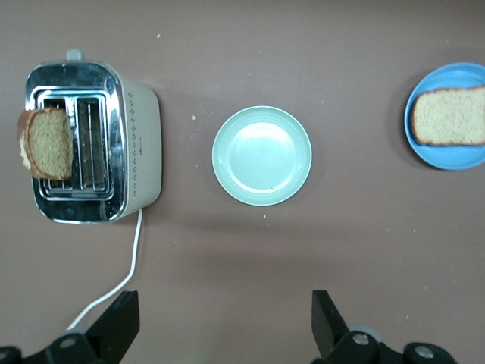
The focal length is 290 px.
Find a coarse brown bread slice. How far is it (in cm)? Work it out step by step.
Position in the image: (44, 136)
Edge pixels: (42, 109), (47, 178)
Apparent span = sqrt((47 - 42)^2 + (178 - 109)^2) = 69 px
Actual span ≈ 9.9 cm
Depth = focal length * actual span / apparent span = 290 * 9.9 / 69 = 41.6 cm
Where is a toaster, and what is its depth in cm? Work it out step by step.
Position in the image: (111, 110)
Edge pixels: (88, 61), (102, 222)
Apparent span = sqrt((102 - 88)^2 + (222 - 61)^2) = 162 px
Actual span ≈ 24.1 cm
Depth = focal length * actual span / apparent span = 290 * 24.1 / 162 = 43.1 cm
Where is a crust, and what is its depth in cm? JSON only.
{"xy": [418, 139], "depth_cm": 56.4}
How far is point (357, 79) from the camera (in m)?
0.577
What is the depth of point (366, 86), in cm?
57.7
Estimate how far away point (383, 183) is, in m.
0.599
